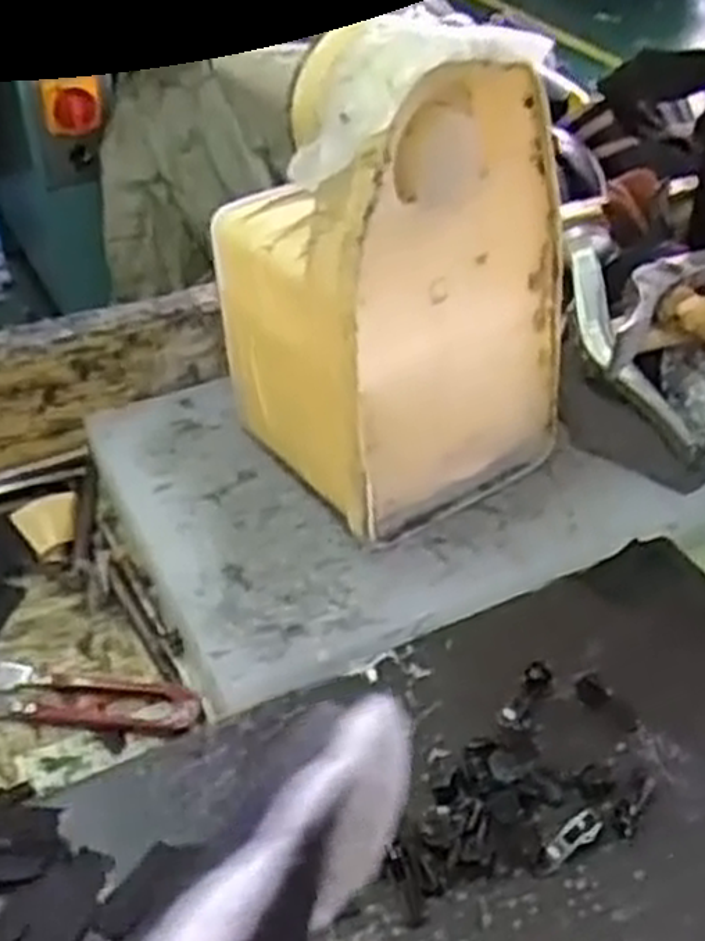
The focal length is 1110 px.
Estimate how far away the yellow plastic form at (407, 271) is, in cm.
49.0
